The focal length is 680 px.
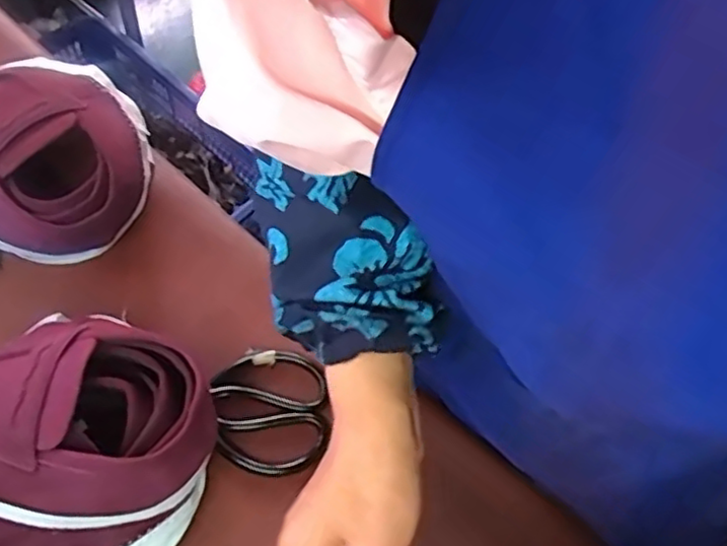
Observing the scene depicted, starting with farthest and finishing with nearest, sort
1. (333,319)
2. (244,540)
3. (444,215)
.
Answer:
(244,540)
(333,319)
(444,215)

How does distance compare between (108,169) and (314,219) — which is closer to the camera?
(314,219)

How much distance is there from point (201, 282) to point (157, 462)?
0.731ft

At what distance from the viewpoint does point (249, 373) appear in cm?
56.9

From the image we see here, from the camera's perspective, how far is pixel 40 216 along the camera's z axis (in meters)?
0.548

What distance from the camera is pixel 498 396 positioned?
41.7 centimetres

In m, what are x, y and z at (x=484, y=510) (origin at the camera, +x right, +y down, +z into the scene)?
(0.080, 0.161, 0.477)

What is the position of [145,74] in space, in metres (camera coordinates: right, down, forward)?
(-0.528, -0.479, 1.587)

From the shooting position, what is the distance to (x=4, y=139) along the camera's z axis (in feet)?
1.844

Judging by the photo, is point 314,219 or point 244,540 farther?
point 244,540

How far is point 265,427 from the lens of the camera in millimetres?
548

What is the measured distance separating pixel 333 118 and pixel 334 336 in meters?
0.165

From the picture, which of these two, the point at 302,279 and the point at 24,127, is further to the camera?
the point at 24,127

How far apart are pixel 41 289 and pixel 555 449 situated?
453mm

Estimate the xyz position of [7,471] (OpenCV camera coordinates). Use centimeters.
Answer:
(-23.7, 13.2, 43.6)

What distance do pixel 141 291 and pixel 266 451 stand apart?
0.607 ft

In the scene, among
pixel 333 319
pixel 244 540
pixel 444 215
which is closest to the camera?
pixel 444 215

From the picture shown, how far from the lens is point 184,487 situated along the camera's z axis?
0.474 meters

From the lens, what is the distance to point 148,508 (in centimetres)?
45.3

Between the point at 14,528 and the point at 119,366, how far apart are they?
0.124 m

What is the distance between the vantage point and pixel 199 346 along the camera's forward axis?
57.5 cm

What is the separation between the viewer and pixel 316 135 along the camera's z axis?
0.240 m

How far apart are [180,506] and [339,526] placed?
167 mm
